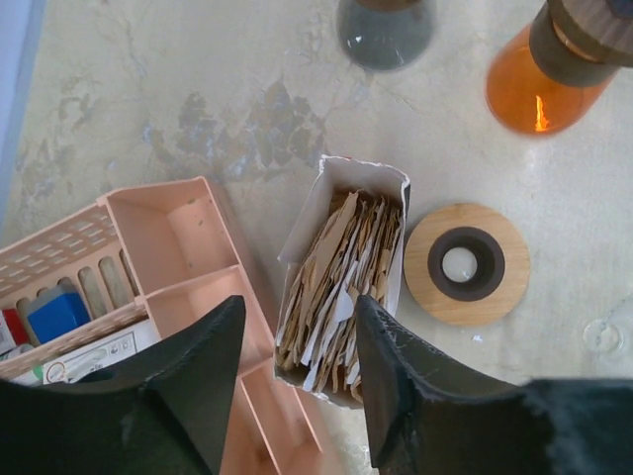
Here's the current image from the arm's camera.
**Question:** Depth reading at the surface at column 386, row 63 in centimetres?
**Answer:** 35.7

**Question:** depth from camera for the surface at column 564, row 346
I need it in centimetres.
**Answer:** 32.1

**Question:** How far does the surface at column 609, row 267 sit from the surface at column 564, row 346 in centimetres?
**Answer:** 7.7

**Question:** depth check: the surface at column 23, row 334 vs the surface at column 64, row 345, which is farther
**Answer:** surface at column 23, row 334

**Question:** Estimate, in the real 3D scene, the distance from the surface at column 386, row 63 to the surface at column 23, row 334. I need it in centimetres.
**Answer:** 42.8

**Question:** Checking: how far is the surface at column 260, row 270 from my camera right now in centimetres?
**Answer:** 35.6

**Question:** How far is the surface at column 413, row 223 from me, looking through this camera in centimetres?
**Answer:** 34.3

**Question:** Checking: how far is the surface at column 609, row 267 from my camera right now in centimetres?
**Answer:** 32.2

